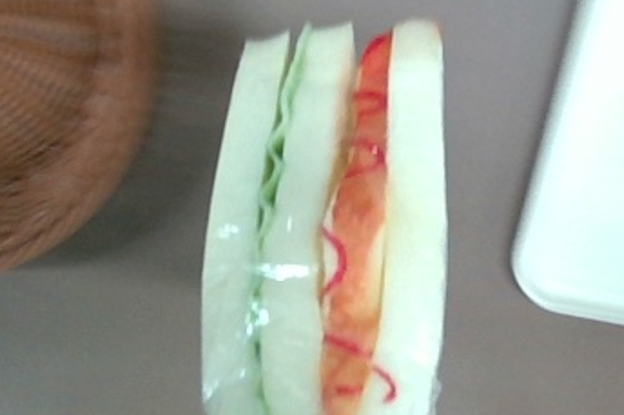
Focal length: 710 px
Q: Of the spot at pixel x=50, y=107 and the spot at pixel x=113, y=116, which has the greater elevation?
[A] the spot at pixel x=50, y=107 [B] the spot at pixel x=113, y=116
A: [B] the spot at pixel x=113, y=116
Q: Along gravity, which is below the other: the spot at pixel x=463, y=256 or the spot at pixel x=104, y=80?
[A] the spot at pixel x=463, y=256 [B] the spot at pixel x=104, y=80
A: [A] the spot at pixel x=463, y=256
